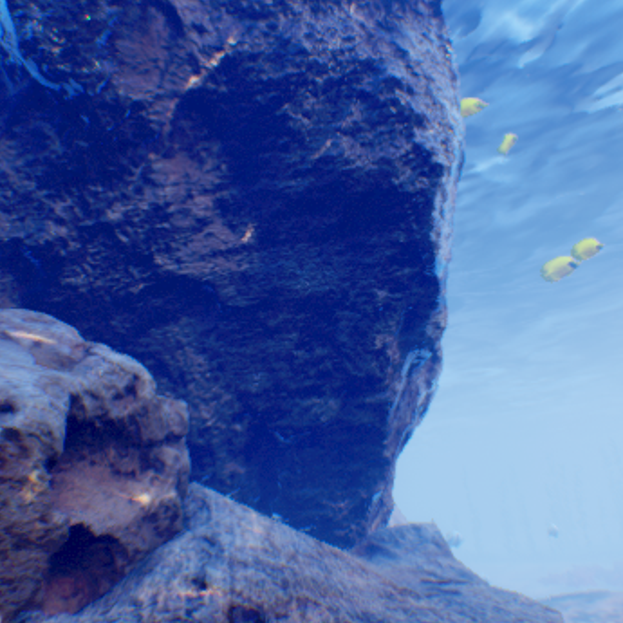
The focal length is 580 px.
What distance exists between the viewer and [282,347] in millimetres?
5759

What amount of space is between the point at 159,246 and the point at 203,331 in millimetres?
1001

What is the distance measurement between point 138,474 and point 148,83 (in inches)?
118

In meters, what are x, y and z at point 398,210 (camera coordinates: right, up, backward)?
(0.81, 0.96, -5.33)

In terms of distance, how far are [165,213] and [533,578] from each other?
35.3m

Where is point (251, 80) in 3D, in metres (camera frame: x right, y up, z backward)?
(-0.53, 2.08, -5.09)

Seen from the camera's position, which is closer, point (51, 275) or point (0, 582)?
point (0, 582)

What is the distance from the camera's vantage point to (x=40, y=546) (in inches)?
123

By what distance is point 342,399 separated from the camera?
6023mm

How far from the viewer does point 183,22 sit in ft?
15.4

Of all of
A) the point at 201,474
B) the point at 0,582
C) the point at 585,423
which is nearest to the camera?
the point at 0,582

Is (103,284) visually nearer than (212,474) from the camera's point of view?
Yes

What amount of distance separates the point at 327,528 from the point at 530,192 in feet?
45.8

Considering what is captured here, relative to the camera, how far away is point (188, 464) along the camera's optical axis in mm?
4890

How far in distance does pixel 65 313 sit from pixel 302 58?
9.99 feet

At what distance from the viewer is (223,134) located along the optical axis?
520 cm

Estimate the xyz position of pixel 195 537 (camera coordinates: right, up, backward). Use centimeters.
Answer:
(-79, -154, -409)

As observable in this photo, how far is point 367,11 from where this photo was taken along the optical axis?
5554 millimetres

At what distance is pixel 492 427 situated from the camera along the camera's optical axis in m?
68.8

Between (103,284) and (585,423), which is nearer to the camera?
(103,284)

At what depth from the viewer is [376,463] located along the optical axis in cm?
657

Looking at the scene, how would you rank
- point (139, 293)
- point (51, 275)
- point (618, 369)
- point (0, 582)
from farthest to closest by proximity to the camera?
point (618, 369) → point (139, 293) → point (51, 275) → point (0, 582)

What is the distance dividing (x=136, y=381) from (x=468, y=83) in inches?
444
